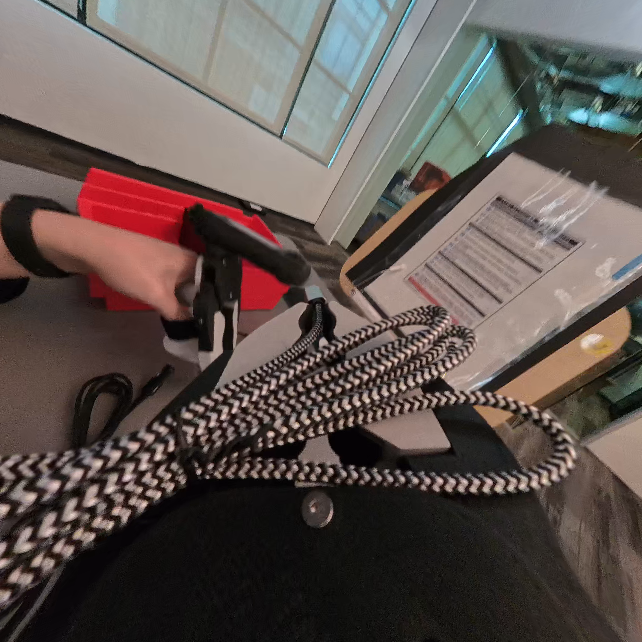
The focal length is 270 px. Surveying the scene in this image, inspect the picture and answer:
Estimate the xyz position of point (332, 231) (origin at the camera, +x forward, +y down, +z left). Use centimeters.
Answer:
(352.7, -117.6, -14.7)

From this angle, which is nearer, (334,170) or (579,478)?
(579,478)

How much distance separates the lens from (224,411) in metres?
0.073

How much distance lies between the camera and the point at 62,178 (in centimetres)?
51.1

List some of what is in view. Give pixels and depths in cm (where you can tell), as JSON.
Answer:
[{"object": "sleeved sheet", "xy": [504, 250], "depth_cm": 36.7}, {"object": "black-and-white braided cable", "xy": [347, 382]}, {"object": "red bin", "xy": [145, 215], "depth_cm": 46.8}]

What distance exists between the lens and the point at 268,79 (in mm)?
2422

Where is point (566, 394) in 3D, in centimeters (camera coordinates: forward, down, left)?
(210.3, 57.3, -191.7)

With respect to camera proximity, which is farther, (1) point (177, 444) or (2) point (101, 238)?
(2) point (101, 238)

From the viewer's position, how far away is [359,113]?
2.958 meters

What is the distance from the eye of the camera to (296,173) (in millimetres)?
3099

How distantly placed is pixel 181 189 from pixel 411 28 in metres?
2.712

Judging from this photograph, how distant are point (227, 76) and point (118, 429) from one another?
2999 mm

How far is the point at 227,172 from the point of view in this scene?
272.2 centimetres

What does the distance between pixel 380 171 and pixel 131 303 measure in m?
3.602

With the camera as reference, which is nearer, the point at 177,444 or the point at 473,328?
the point at 177,444

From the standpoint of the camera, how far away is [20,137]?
69.89 inches

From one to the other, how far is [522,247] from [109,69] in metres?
2.838

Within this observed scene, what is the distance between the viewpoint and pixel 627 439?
2665 millimetres
